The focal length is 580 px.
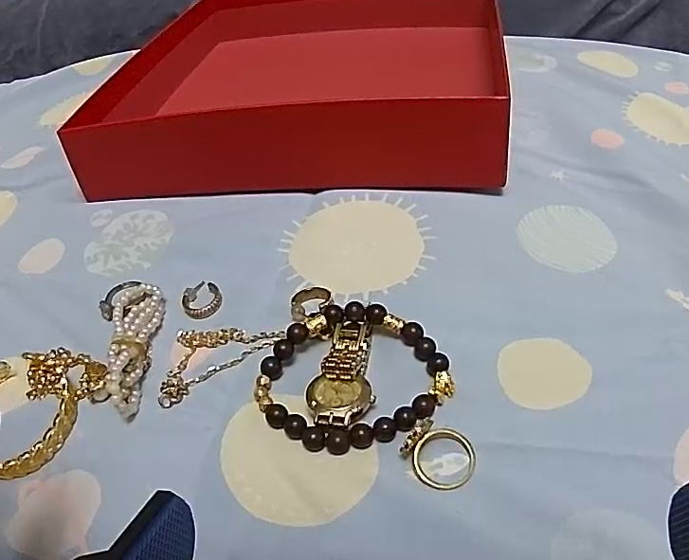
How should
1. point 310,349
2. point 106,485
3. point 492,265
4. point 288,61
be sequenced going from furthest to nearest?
1. point 288,61
2. point 492,265
3. point 310,349
4. point 106,485

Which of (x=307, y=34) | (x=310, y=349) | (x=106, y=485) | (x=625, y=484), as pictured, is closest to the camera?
(x=625, y=484)

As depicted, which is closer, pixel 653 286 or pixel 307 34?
pixel 653 286

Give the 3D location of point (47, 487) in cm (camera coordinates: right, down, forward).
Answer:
(-11.3, 7.4, 18.8)

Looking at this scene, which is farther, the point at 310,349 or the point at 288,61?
the point at 288,61

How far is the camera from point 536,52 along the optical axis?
0.405 meters

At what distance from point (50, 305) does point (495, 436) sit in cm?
21.2

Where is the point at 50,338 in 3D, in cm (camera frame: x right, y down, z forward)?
(-13.6, 2.4, 24.4)

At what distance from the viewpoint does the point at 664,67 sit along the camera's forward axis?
1.259 ft

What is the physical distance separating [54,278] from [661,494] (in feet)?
0.937

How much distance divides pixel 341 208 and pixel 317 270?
0.140 ft

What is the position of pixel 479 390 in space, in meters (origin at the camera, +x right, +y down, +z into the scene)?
(0.047, 0.039, 0.199)

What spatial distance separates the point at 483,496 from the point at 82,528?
0.448ft

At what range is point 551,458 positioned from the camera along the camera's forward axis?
17.6 cm

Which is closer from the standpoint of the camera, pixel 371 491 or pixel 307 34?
pixel 371 491

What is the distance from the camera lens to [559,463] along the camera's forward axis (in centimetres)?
17.4

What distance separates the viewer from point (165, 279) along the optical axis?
263mm

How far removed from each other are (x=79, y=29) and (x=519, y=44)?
0.832m

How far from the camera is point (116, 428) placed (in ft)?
0.672

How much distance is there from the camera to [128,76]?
0.355 meters

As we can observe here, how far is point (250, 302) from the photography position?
245 mm

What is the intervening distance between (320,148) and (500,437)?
0.525ft

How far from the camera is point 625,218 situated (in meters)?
0.258
